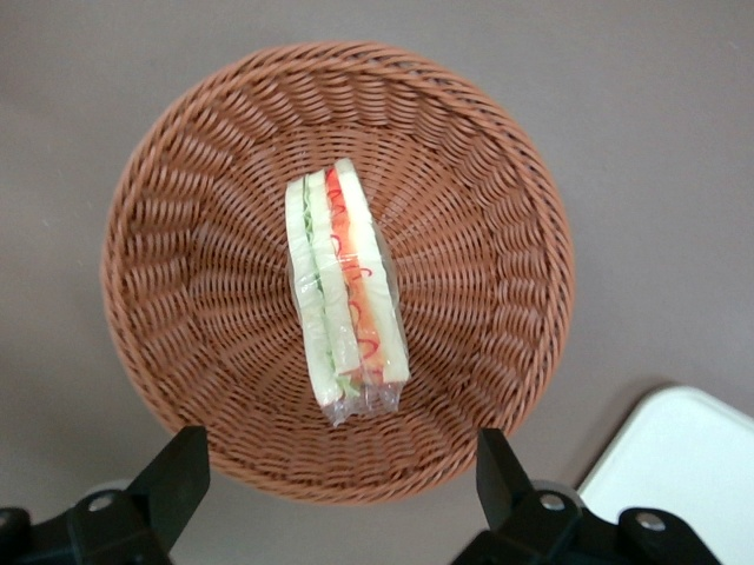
Sideways move to line up with the basket @ (495, 236), please. (in cm) Just the number. Count right as positive.
9.3
Checking: how far is the basket @ (495, 236) from my camera right now (cm)? Just the number.
31.7
